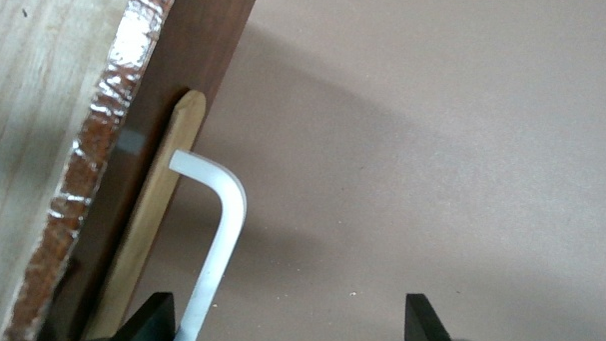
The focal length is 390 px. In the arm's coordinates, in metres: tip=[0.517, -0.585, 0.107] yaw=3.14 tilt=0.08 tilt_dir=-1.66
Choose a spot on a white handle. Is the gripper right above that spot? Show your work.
White handle: pixel (187, 163)
Where the gripper would land: (300, 253)
Offset right in the image ~ -0.031 m
Offset up in the image ~ 0.064 m
Image right, in the arm's axes = (cos(yaw), sin(yaw)) = (cos(3.14), sin(3.14)) = (-1.000, 0.002)
Image up, in the arm's axes = (-sin(yaw), cos(yaw)) = (-0.002, -1.000)
Move = offset right * image right + offset up * image up = -0.031 * (-1.000, 0.002) + 0.064 * (-0.002, -1.000) = (0.031, -0.064) m
Goal = tip + move = (0.517, -0.585) + (0.031, -0.064) = (0.548, -0.649) m
Distance to move = sqrt(0.031**2 + (-0.064)**2) = 0.071 m
Lined up (within 0.02 m)? 0.071 >= 0.02, so no
